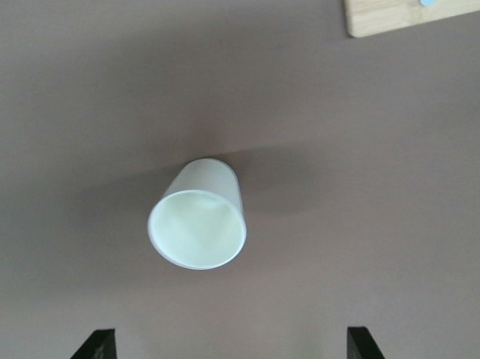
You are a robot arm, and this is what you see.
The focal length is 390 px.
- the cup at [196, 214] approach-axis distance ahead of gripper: 7.8 inches
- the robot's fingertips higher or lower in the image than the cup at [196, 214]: lower
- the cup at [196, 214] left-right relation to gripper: left
